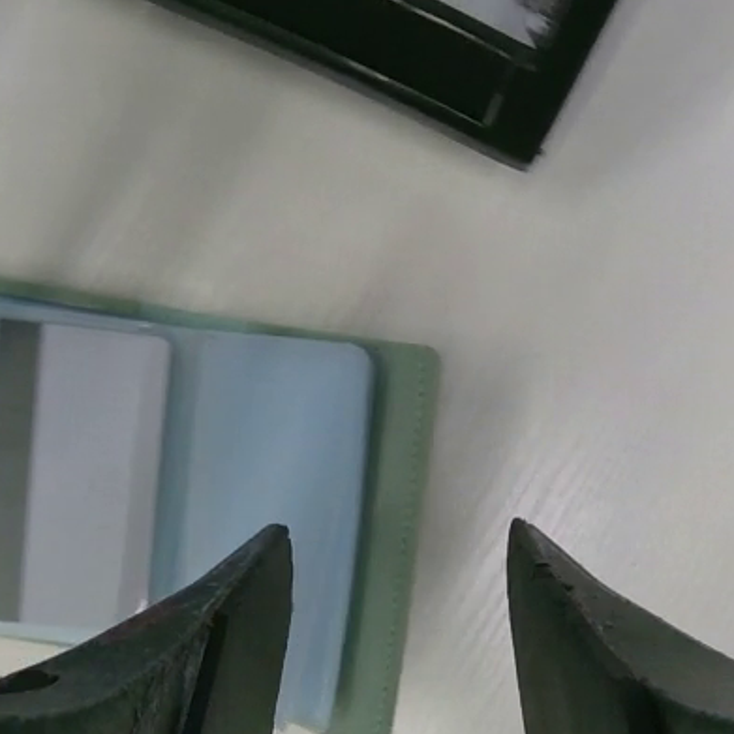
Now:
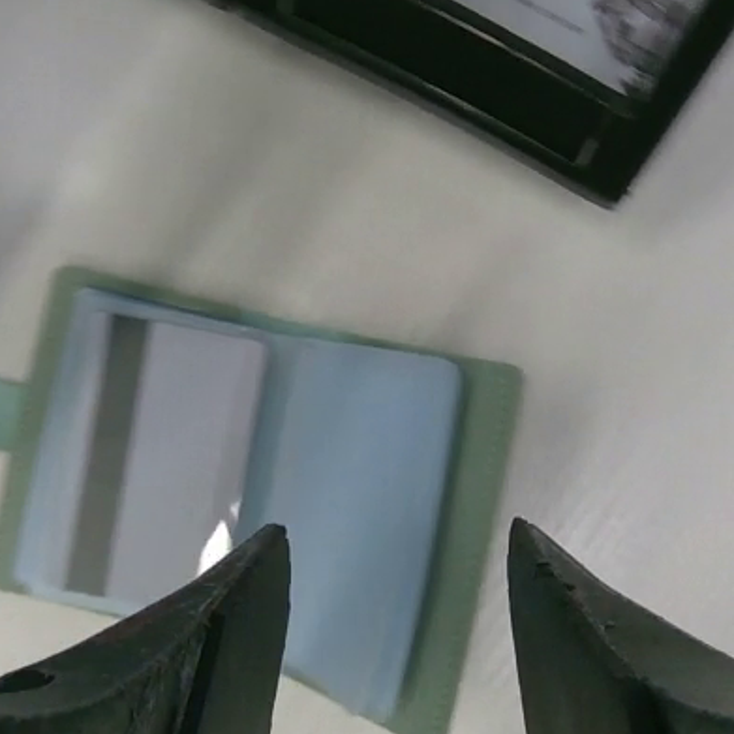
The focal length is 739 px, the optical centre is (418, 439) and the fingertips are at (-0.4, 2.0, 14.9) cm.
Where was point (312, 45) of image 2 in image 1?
[190, 10]
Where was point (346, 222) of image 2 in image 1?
[245, 202]
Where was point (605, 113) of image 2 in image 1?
[508, 66]
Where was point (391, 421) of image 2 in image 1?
[305, 415]
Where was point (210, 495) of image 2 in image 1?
[122, 507]
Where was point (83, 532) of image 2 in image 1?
out of view
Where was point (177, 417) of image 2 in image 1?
[79, 425]
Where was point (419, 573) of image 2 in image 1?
[346, 576]
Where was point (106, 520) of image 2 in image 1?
[11, 542]
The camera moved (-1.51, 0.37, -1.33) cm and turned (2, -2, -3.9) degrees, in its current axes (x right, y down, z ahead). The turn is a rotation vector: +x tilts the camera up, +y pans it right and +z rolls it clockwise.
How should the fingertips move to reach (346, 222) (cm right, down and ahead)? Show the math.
Match in image 1: (245, 202)
Lens distortion: small
Without the rotation = (245, 202) rotated by (-2, 2, 3.9) degrees = (289, 222)
Parallax in x = 289 - 346 = -57 px
Pixels from centre = 289 - 418 = -129 px
Depth = (focal length × move right - pixels from centre × move ahead) / parallax = (739 × (-1.51) - (-129) × (-1.33)) / (-57) = (-1115.89 - 171.57) / (-57) = -1287.46 / (-57) = 22.6 cm
Right of the camera = (x - centre x) × depth / focal length = (346 - 418) × 22.6 / 739 = -2.2 cm
Down from the camera = (y - centre y) × depth / focal length = (222 - 439) × 22.6 / 739 = -6.6 cm
From the fingertips = (right, down, depth) - fingertips = (-2.2, -6.6, 22.6) - (-0.4, 2.0, 14.9) = (-1.8, -8.6, 7.7) cm
Is that point where the fingertips would close? no
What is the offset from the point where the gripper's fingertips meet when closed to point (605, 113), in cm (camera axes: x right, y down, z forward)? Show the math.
Match in image 1: (508, 66)
Lens distortion: small
Without the rotation = (508, 66) rotated by (-2, 2, 3.9) degrees = (557, 104)
Parallax in x = 557 - 605 = -48 px
Pixels from centre = 557 - 418 = 139 px
Depth = (focal length × move right - pixels from centre × move ahead) / parallax = (739 × (-1.51) - 139 × (-1.33)) / (-48) = (-1115.89 - (-184.87)) / (-48) = -931.02 / (-48) = 19.4 cm
Right of the camera = (x - centre x) × depth / focal length = (605 - 418) × 19.4 / 739 = 4.9 cm
Down from the camera = (y - centre y) × depth / focal length = (113 - 439) × 19.4 / 739 = -8.6 cm
From the fingertips = (right, down, depth) - fingertips = (4.9, -8.6, 19.4) - (-0.4, 2.0, 14.9) = (5.3, -10.6, 4.5) cm
Is that point where the fingertips would close? no
